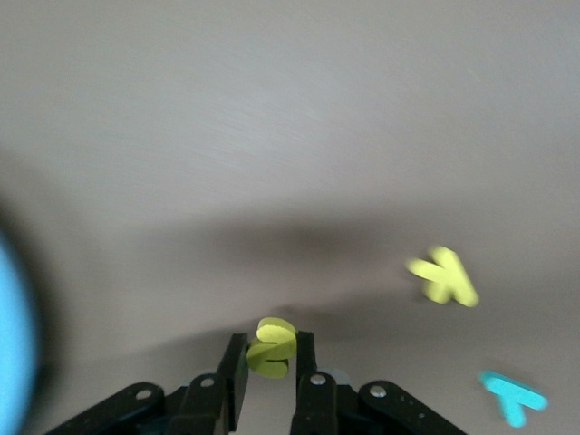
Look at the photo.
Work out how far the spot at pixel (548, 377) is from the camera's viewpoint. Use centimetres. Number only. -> 19.2
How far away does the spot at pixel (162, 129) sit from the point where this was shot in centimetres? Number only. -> 17.3
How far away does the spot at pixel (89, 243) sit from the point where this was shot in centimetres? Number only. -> 17.8
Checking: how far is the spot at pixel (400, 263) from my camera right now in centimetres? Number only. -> 18.3
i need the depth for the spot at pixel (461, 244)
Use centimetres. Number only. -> 18.3
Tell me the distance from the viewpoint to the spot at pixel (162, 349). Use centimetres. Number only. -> 18.5
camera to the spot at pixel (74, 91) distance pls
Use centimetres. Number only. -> 17.0
